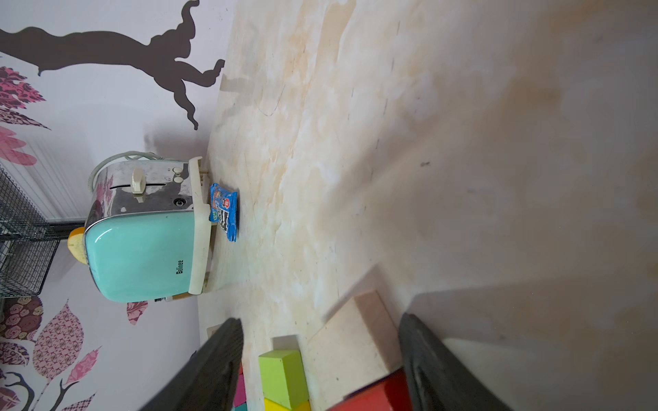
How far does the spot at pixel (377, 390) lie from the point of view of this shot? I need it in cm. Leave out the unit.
9.4
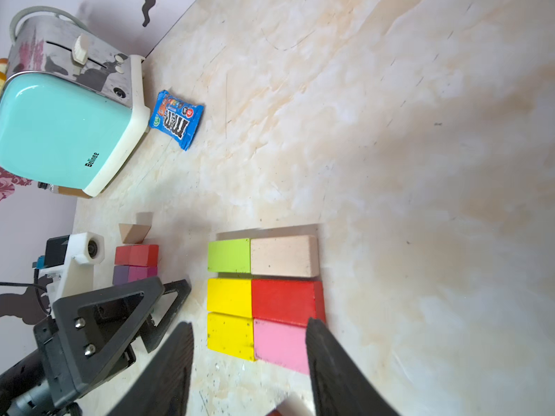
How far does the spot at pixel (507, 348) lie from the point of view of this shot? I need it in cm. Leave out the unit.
13.8
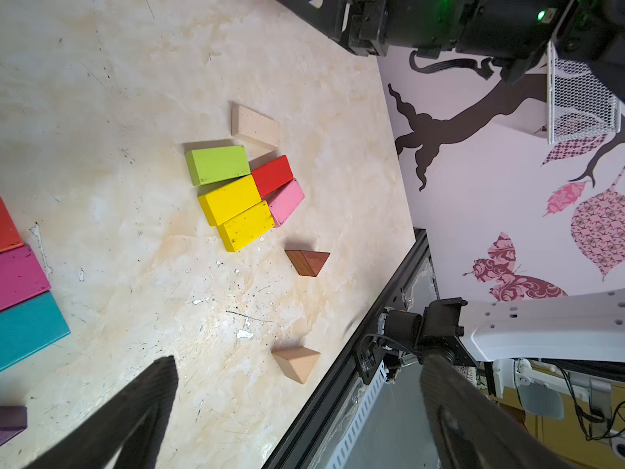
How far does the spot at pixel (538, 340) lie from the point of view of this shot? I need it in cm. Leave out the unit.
31.6
